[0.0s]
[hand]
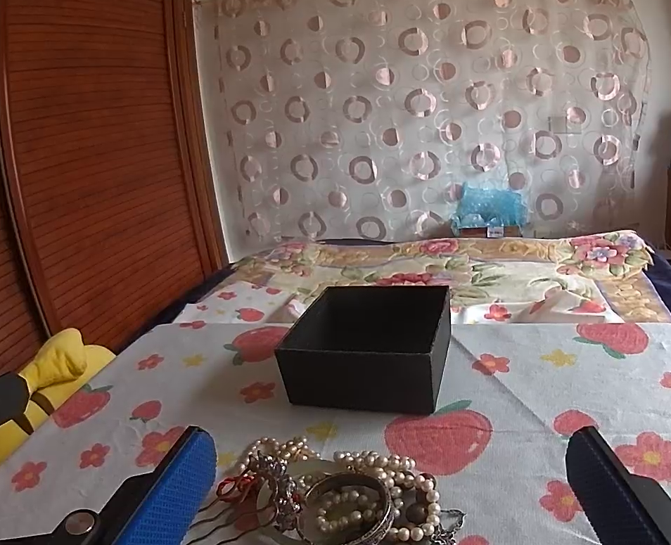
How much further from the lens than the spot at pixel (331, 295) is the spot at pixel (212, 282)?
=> 0.95m.
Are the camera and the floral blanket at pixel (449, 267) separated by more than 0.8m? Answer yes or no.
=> Yes.
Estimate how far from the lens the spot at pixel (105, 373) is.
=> 0.47m.
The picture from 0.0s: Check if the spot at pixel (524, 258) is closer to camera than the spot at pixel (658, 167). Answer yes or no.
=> Yes.
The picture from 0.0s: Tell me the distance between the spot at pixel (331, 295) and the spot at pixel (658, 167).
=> 2.15m.
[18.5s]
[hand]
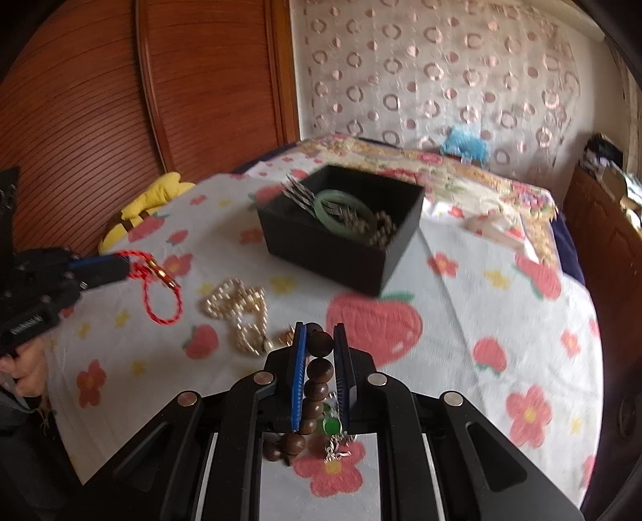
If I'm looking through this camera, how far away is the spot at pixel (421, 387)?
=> 0.15m.
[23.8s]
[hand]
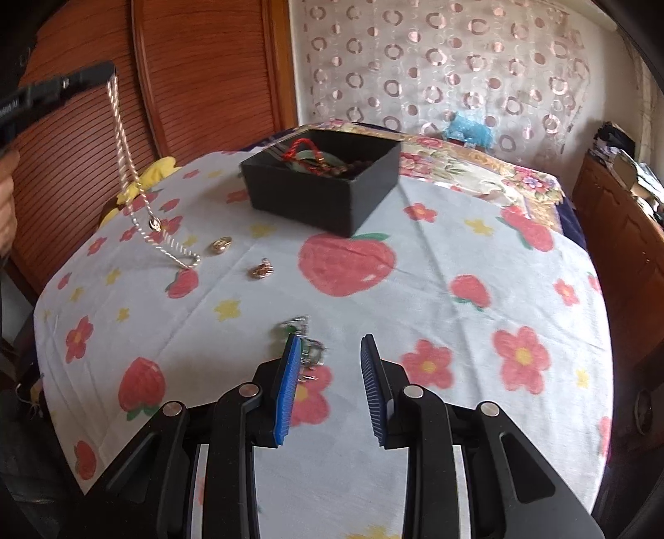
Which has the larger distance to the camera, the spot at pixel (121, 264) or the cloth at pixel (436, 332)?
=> The spot at pixel (121, 264).
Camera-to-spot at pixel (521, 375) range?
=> 0.13m.
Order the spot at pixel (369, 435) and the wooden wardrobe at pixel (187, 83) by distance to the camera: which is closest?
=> The spot at pixel (369, 435).
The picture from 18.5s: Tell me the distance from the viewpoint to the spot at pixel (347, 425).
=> 0.07m.
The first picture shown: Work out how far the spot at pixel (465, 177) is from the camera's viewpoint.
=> 2.10m.
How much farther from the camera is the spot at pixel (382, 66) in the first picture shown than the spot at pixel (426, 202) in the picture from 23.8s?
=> 1.73m.
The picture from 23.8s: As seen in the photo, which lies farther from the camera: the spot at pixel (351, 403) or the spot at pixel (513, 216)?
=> The spot at pixel (513, 216).
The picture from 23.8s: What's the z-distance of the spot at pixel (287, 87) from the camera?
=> 1.75m.
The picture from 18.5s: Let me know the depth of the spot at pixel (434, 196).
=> 0.87m.
